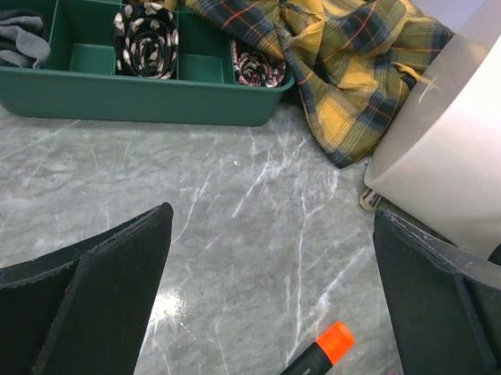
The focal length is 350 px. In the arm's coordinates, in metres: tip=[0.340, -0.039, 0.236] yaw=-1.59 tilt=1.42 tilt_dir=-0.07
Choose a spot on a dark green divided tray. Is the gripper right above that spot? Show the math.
Dark green divided tray: at (78, 86)
Where the gripper would land: (215, 305)
Error right in the image ≈ -0.153 m
Error up in the image ≈ 0.171 m
Image right, in the arm's axes = (cos(yaw), sin(yaw)) = (cos(-1.59), sin(-1.59)) = (-0.019, -1.000)
Image up, in the arm's axes = (-sin(yaw), cos(yaw)) = (1.000, -0.019)
Move = error right · image right + error up · image up = -0.153 · (-0.019, -1.000) + 0.171 · (1.000, -0.019) = (0.174, 0.150) m
New position = tip + move = (0.340, -0.039) + (0.174, 0.150) = (0.514, 0.111) m
Length of the move = √(0.174² + 0.150²) = 0.230 m
Lined up (within 0.02 m)? 0.230 ≥ 0.02, so no
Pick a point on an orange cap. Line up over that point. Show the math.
Orange cap: at (337, 339)
Where the gripper would land: (215, 305)
Error right in the image ≈ 0.119 m
Error up in the image ≈ -0.028 m
Image right, in the arm's axes = (cos(yaw), sin(yaw)) = (cos(-1.59), sin(-1.59)) = (-0.019, -1.000)
Image up, in the arm's axes = (-sin(yaw), cos(yaw)) = (1.000, -0.019)
Move = error right · image right + error up · image up = 0.119 · (-0.019, -1.000) + (-0.028) · (1.000, -0.019) = (-0.030, -0.118) m
New position = tip + move = (0.340, -0.039) + (-0.030, -0.118) = (0.310, -0.157) m
Length of the move = √((-0.030)² + (-0.118)²) = 0.122 m
Lined up to begin with (within 0.02 m)? 0.122 ≥ 0.02, so no
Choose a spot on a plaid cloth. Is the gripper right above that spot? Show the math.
Plaid cloth: at (357, 46)
Where the gripper would land: (215, 305)
Error right in the image ≈ 0.125 m
Error up in the image ≈ 0.282 m
Image right, in the arm's axes = (cos(yaw), sin(yaw)) = (cos(-1.59), sin(-1.59)) = (-0.019, -1.000)
Image up, in the arm's axes = (-sin(yaw), cos(yaw)) = (1.000, -0.019)
Move = error right · image right + error up · image up = 0.125 · (-0.019, -1.000) + 0.282 · (1.000, -0.019) = (0.280, -0.130) m
New position = tip + move = (0.340, -0.039) + (0.280, -0.130) = (0.620, -0.169) m
Length of the move = √(0.280² + (-0.130)²) = 0.309 m
Lined up (within 0.02 m)? 0.309 ≥ 0.02, so no
